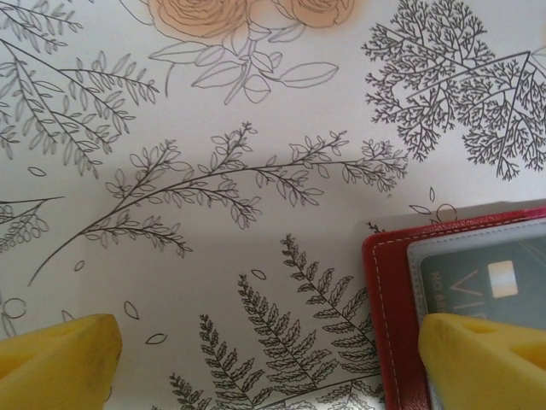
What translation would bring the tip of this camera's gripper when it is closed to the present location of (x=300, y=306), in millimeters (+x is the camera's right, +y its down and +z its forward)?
(6, -1, 17)

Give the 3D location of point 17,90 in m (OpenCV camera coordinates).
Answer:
(-0.086, -0.038, 0.109)

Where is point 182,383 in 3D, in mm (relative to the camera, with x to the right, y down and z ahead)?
(-30, 58, 107)

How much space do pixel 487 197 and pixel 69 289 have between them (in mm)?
145

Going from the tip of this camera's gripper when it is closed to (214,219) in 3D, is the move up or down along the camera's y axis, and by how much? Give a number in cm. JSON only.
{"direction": "up", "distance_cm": 3.0}

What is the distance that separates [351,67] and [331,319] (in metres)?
0.09

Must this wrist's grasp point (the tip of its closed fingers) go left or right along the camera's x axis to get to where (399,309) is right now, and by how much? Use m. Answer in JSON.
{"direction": "right", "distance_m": 0.037}

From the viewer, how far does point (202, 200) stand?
111 millimetres

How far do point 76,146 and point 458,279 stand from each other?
0.13 m

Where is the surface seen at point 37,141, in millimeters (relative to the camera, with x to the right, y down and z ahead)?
(-79, -21, 109)

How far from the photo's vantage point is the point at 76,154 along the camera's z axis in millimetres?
109

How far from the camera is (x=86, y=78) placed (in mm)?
111

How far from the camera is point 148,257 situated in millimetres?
108

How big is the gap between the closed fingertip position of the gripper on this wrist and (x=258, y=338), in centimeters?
1.9

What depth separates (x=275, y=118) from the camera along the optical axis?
0.373 ft

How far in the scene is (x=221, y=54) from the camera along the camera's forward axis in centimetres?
11.4

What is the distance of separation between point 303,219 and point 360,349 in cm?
4.7

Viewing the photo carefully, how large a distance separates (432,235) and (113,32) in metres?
0.13

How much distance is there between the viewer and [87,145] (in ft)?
0.36

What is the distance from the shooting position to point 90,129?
0.11m

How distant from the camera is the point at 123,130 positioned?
0.11m

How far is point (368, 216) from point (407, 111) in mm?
40
